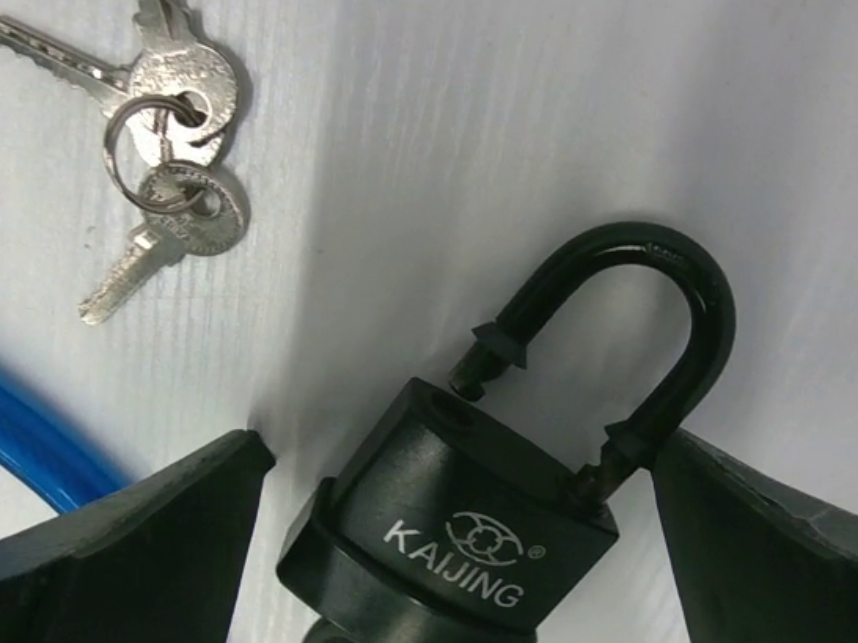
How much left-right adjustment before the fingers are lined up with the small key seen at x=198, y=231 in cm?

4.9cm left

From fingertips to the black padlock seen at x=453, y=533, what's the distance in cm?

2.6cm

